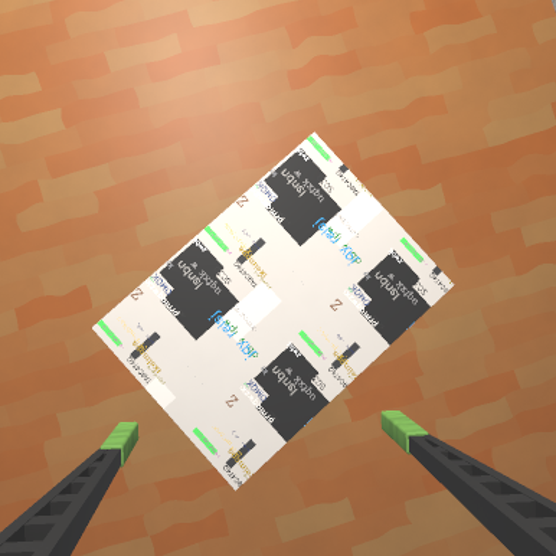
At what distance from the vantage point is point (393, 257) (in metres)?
0.419

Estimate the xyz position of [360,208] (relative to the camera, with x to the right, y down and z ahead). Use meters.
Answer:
(0.082, -0.071, 0.417)

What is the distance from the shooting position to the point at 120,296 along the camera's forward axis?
378mm

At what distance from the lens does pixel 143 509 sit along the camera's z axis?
0.369 meters

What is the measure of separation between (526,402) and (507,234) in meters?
0.170

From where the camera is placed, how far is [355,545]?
39.6 cm

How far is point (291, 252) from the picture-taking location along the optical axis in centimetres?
40.4

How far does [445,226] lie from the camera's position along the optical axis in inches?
16.88

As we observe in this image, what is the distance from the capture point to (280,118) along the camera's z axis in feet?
1.350

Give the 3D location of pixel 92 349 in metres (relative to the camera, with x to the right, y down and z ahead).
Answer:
(-0.180, 0.069, 0.371)

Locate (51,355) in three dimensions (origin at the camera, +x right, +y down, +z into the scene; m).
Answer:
(-0.219, 0.074, 0.365)

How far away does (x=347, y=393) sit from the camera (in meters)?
0.404

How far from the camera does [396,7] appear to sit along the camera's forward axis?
43.7 cm
